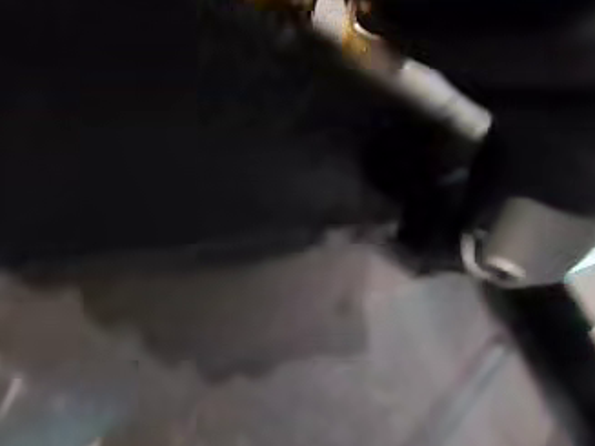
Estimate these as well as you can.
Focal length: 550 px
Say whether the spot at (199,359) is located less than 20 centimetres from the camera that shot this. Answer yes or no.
Yes.
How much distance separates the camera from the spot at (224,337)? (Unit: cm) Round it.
11 centimetres.
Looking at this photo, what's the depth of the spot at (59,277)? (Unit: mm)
93 millimetres.
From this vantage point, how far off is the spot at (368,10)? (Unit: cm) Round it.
7 centimetres.
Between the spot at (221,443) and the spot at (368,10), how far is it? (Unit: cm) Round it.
8 centimetres.
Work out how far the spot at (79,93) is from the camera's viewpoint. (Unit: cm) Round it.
9 centimetres.
